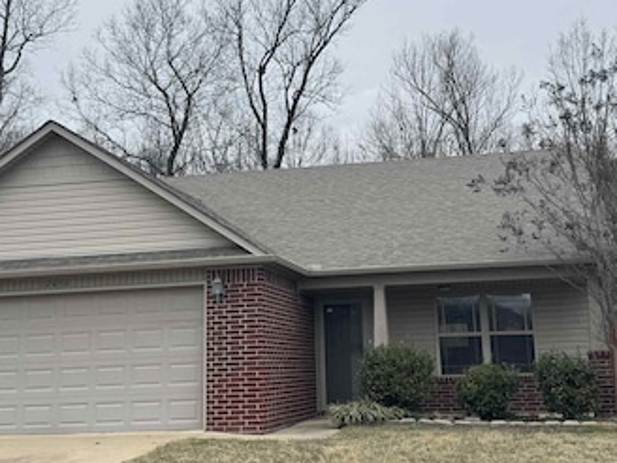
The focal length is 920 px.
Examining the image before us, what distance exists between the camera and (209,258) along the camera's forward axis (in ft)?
44.3

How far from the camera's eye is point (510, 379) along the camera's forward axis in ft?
46.8

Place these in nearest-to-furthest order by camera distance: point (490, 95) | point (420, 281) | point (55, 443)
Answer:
point (55, 443) → point (420, 281) → point (490, 95)

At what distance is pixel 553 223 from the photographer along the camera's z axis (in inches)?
553

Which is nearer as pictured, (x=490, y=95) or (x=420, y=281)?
(x=420, y=281)

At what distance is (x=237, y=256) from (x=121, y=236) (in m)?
2.05

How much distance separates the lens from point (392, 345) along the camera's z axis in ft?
50.0

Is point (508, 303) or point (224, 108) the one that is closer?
point (508, 303)

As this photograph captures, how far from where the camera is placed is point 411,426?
43.8ft

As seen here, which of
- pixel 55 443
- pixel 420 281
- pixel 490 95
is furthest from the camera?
pixel 490 95

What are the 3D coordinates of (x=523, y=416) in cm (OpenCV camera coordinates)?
(336, 288, 1462)

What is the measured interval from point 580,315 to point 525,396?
1719 mm

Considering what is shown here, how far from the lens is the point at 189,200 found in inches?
550

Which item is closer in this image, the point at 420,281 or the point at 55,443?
the point at 55,443

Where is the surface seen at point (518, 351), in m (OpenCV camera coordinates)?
(3.59, 2.03, 15.96)

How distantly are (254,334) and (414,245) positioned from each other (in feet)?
12.2

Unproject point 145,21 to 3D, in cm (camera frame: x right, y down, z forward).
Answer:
(-659, -850, 3700)

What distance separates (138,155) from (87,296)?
22141mm

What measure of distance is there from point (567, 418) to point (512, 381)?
95cm

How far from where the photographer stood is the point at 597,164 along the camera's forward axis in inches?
534

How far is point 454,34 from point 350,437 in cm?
2678

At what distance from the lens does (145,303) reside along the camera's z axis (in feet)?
46.1

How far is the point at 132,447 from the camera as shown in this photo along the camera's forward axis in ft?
38.8
